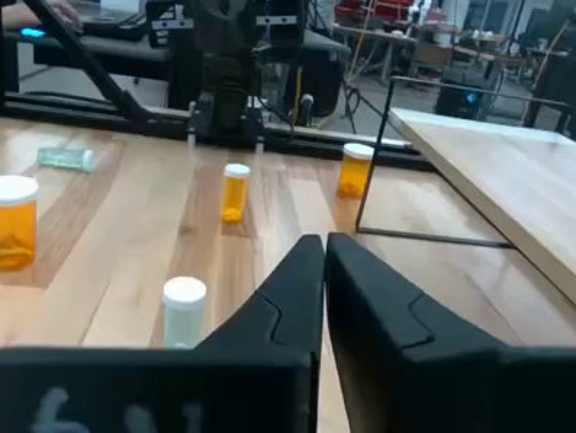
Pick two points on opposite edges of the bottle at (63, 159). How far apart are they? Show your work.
Actual size ≈ 7.1 cm
Endpoints: (38, 158), (93, 161)
Size in the image = √((93 - 38)² + (161 - 158)²) = 55 px
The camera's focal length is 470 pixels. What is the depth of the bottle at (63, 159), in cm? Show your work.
Depth = focal length × actual size / size in the image = 470 × 7.1 / 55 = 60.7 cm
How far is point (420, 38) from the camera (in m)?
4.57
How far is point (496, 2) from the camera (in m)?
4.47
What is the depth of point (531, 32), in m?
4.36
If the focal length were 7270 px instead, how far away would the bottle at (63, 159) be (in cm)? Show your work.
Depth = focal length × actual size / size in the image = 7270 × 7.1 / 55 = 938.5 cm
